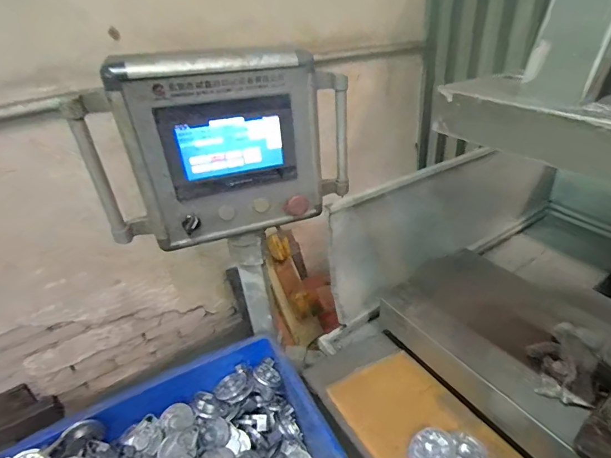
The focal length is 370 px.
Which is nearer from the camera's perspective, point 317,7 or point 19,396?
point 19,396

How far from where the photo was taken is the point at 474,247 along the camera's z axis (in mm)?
932

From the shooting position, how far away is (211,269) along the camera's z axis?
5.236 ft

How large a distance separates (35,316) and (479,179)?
1395 mm

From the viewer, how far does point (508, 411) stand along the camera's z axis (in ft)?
1.679

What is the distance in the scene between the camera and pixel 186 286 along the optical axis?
1.568m

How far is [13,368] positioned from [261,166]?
127.4cm

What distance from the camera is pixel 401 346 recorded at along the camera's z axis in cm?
65.2

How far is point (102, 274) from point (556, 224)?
4.689ft

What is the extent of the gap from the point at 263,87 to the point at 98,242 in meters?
0.944

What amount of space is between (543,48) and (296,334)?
1517mm

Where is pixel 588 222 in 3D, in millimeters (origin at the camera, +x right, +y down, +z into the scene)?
(748, -19, 897)

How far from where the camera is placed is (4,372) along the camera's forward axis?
4.454 feet

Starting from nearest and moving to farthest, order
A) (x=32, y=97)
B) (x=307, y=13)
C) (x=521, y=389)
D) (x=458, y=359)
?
(x=521, y=389), (x=458, y=359), (x=32, y=97), (x=307, y=13)

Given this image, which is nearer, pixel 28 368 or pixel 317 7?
pixel 28 368

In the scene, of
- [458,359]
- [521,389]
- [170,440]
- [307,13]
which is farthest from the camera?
[307,13]

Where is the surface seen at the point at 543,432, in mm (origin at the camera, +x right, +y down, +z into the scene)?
(328, 281, 472)

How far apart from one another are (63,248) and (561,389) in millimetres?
1339

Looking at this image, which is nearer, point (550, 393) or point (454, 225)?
point (550, 393)

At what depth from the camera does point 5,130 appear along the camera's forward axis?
101.2 centimetres

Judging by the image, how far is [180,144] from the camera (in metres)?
0.580

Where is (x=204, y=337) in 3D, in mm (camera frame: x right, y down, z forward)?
(-434, 483, 1721)

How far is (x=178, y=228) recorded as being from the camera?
65.1cm
